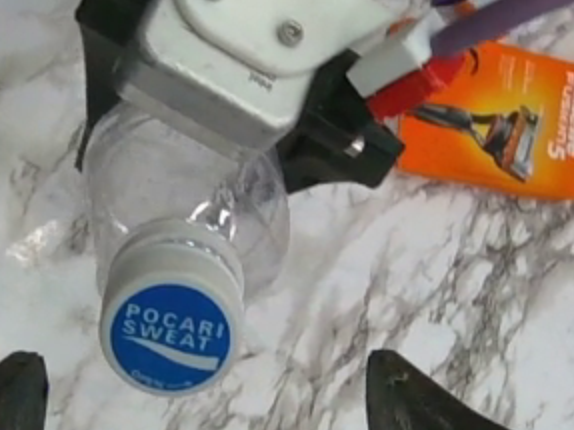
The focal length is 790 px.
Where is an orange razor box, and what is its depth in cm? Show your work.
Location: (507, 129)
Endpoints: (487, 187), (516, 48)
Apparent size = √((516 - 487)² + (187 - 48)²) = 142 px
Physical size ≈ 9.9 cm
Distance from the camera = focal length × physical size / apparent size = 790 × 9.9 / 142 = 55.1 cm
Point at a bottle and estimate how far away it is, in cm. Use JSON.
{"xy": [175, 299], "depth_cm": 15.9}
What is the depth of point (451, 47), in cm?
16.5
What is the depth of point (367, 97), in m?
0.17
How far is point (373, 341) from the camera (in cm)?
53.1
